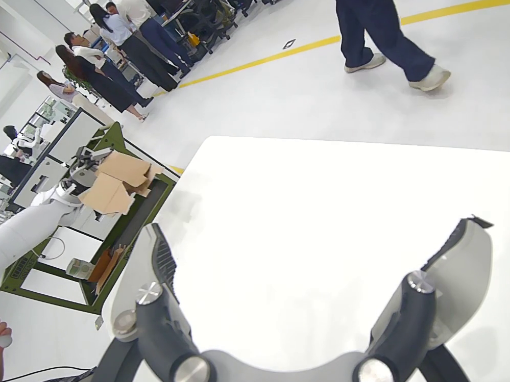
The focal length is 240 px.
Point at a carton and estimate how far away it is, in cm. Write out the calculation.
Pixel: (124, 176)
Endpoints: (102, 213), (137, 158)
Size in the image = √((137 - 102)² + (213 - 158)²) = 65 px
True size ≈ 15.5 cm
Depth = focal length · true size / size in the image = 240 · 15.5 / 65 = 57.2 cm
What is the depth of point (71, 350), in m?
1.729
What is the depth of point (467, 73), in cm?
109.9
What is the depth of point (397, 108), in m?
1.241
